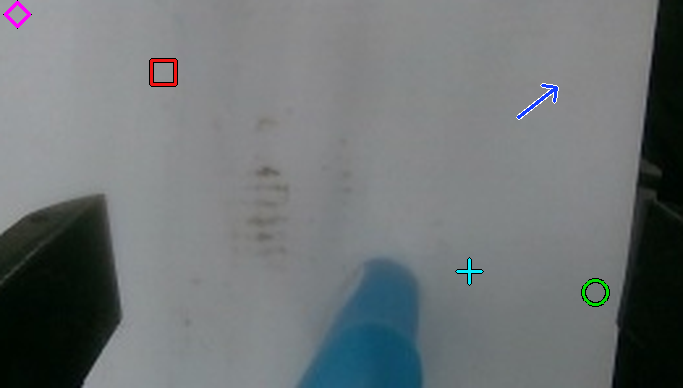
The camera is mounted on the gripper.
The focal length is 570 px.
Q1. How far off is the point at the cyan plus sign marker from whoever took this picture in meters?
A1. 0.38 metres

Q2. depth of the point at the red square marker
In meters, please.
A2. 0.39 metres

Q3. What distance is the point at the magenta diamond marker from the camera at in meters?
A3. 0.40 metres

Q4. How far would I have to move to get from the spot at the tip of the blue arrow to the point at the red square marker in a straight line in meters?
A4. 0.26 metres

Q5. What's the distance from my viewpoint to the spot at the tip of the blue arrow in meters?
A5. 0.36 metres

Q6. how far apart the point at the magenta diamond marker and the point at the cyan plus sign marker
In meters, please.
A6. 0.37 metres

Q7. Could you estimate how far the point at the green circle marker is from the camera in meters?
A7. 0.38 metres

